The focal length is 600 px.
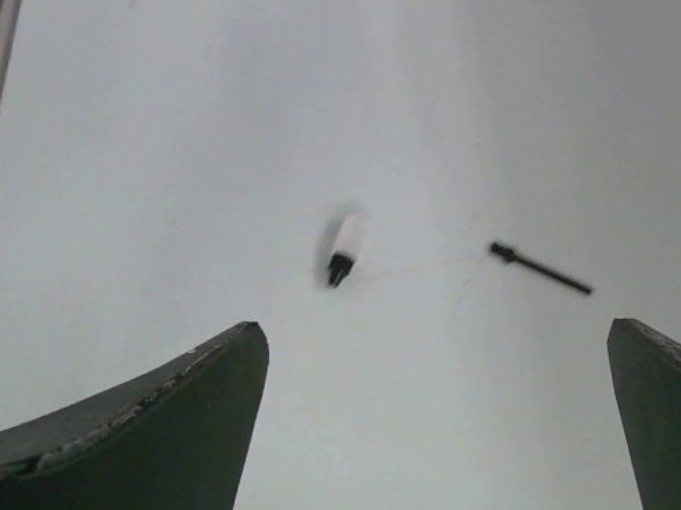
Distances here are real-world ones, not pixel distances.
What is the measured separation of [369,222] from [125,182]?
0.627 ft

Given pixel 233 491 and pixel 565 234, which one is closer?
pixel 233 491

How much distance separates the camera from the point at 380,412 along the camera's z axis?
0.40m

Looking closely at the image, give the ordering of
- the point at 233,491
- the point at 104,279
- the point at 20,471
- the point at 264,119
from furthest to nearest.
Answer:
the point at 264,119, the point at 104,279, the point at 233,491, the point at 20,471

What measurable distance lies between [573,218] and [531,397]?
0.14 metres

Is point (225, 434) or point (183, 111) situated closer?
point (225, 434)

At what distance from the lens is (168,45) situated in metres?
0.55

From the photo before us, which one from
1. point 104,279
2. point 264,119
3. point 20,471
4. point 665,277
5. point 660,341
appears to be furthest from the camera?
point 264,119

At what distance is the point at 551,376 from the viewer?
391 millimetres

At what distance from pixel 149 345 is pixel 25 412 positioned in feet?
0.28

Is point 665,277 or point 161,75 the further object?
point 161,75

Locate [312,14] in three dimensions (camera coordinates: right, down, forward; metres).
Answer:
(-0.023, -0.216, 0.546)

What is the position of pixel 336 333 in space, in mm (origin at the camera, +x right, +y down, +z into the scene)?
(-1, 55, 422)

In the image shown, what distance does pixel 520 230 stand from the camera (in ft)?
1.43

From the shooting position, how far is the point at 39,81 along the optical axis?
0.54m

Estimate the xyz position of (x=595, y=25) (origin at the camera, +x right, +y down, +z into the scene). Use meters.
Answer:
(0.231, -0.210, 0.512)

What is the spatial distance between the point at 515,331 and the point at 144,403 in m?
0.35

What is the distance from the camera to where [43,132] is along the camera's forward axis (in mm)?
519

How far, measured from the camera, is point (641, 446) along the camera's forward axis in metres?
0.12

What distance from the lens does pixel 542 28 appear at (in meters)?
0.52

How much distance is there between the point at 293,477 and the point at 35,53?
1.385 feet

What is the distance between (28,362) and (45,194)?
0.430 ft

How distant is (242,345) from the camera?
135mm
